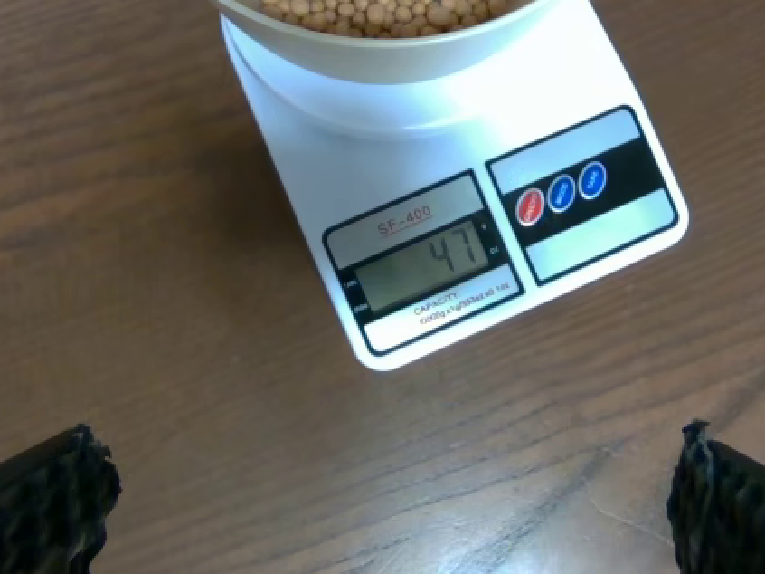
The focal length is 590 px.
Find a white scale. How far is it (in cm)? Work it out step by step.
Location: (483, 185)
Opposite edges: (291, 202), (621, 63)
Span in pixels = √((621 - 291)² + (202 - 63)²) = 358 px
Physical span ≈ 15.1 cm
Distance from the camera = focal length · physical span / span in pixels = 590 · 15.1 / 358 = 24.9 cm
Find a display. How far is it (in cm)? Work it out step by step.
Location: (431, 263)
Opposite edges: (364, 290), (479, 242)
Span in pixels = √((479 - 364)² + (290 - 242)²) = 125 px
Physical span ≈ 5.1 cm
Distance from the camera = focal length · physical span / span in pixels = 590 · 5.1 / 125 = 24.1 cm
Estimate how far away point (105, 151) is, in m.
0.263
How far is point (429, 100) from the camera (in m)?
0.233
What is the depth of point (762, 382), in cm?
25.3
